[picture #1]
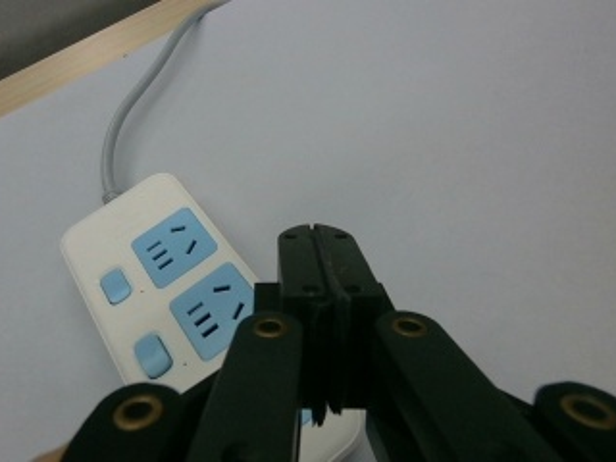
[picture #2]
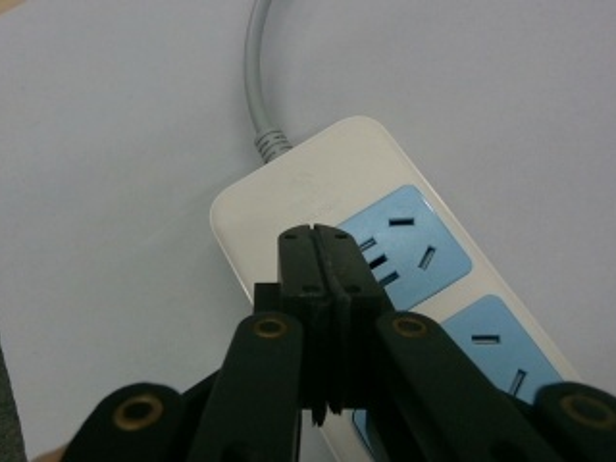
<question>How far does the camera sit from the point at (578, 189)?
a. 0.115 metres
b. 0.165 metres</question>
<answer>b. 0.165 metres</answer>
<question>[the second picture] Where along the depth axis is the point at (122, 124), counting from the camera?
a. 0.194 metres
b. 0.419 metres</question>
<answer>a. 0.194 metres</answer>
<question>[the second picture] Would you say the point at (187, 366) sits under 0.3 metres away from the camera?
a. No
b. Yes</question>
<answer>b. Yes</answer>
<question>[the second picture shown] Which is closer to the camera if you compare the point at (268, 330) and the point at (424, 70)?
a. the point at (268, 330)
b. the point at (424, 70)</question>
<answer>a. the point at (268, 330)</answer>
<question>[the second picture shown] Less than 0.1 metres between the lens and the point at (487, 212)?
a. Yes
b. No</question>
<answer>b. No</answer>
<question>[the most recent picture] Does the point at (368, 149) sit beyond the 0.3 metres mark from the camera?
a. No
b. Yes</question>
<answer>a. No</answer>
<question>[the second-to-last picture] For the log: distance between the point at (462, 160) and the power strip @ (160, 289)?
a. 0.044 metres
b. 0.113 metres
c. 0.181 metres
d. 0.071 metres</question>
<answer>c. 0.181 metres</answer>
